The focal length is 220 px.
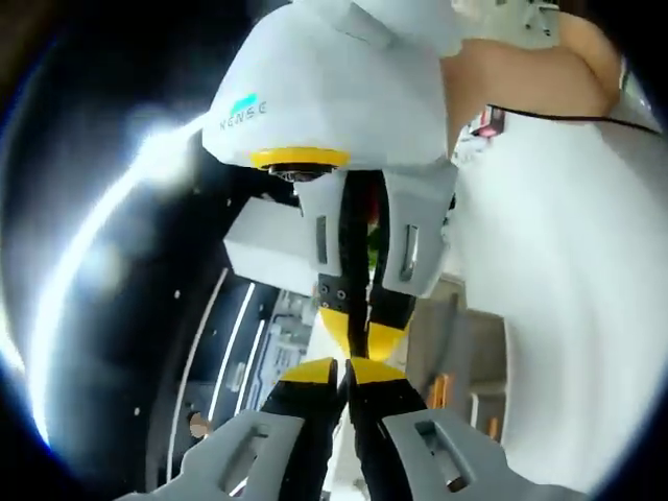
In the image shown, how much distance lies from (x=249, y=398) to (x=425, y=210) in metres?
5.708

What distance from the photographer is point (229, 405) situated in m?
3.783

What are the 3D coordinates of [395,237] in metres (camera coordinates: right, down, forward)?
(0.026, -0.008, 0.100)

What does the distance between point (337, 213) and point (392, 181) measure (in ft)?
0.112

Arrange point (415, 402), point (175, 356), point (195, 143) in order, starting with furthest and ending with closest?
1. point (175, 356)
2. point (195, 143)
3. point (415, 402)

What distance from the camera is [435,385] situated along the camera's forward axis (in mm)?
128

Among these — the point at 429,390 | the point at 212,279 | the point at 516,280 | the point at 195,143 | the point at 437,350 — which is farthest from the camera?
the point at 212,279

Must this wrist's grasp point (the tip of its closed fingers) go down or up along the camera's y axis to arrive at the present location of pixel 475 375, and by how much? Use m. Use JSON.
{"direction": "down", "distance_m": 0.093}

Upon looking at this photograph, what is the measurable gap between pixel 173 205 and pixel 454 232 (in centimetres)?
271.4

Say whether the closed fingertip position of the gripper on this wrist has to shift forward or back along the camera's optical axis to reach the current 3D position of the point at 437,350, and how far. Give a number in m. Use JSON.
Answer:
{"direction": "forward", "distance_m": 0.022}

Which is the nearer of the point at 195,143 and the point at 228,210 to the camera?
the point at 195,143

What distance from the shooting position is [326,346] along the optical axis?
0.273 metres

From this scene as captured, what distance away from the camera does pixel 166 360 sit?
206.0 cm

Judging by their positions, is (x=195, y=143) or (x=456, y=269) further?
(x=195, y=143)

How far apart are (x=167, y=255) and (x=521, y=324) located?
293.4cm

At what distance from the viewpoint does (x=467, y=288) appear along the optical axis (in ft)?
1.215

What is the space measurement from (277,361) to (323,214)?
5.415 metres

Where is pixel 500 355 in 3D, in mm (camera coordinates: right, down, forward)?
(219, 137, 217)

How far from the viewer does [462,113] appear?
7.1cm

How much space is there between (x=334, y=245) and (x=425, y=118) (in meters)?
0.082

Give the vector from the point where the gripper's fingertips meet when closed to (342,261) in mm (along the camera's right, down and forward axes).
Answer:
(5, -47, -5)

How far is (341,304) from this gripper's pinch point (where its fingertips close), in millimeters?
22

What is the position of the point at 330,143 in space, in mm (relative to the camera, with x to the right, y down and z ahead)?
(-2, -25, 46)

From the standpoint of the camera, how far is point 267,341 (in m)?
4.858

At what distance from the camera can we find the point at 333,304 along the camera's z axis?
0.424 ft

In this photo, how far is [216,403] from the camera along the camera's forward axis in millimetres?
3369
